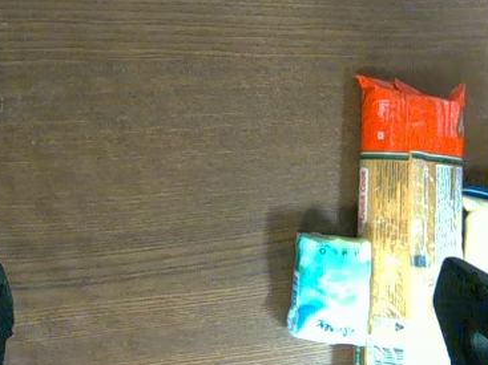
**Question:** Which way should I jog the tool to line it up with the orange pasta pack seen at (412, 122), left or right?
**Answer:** Right

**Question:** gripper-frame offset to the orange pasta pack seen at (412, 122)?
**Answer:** Right by 144mm, down by 68mm and forward by 232mm

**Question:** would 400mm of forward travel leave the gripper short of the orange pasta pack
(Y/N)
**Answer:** N

